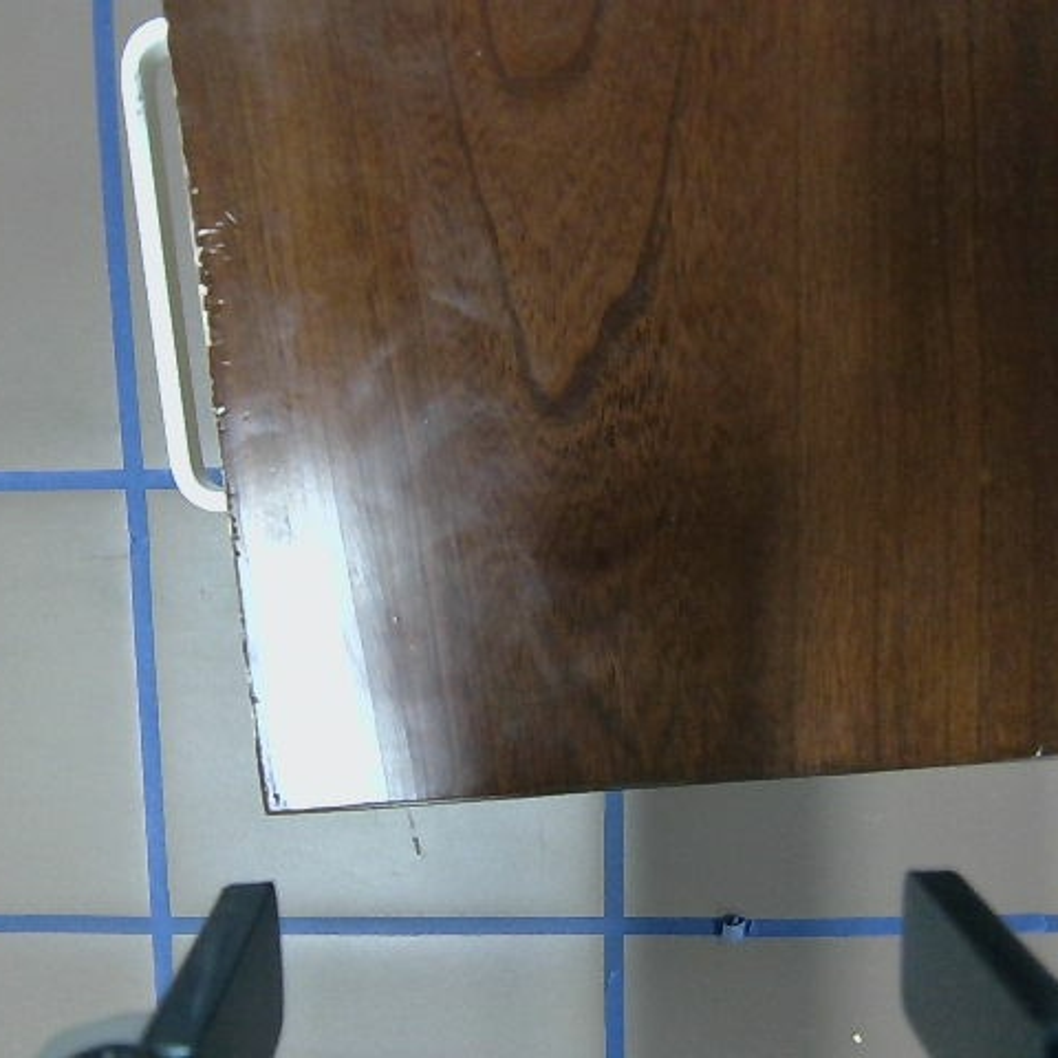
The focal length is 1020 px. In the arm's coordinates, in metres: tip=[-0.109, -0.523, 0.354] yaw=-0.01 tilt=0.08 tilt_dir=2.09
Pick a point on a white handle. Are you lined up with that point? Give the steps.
White handle: pixel (142, 54)
Spot straight below the gripper: (569, 701)
Error right in the picture ≈ -0.139 m
Error up in the picture ≈ 0.212 m
Picture right, in the arm's axes = (cos(yaw), sin(yaw)) = (cos(-0.01), sin(-0.01)) = (1.000, -0.010)
Picture up, in the arm's axes = (-sin(yaw), cos(yaw)) = (0.010, 1.000)
Move = error right × picture right + error up × picture up = -0.139 × (1.000, -0.010) + 0.212 × (0.010, 1.000) = (-0.137, 0.213) m
Goal = tip + move = (-0.109, -0.523) + (-0.137, 0.213) = (-0.246, -0.310) m
Distance to move = √((-0.137)² + 0.213²) = 0.253 m
Lined up (within 0.02 m)? 0.253 ≥ 0.02, so no
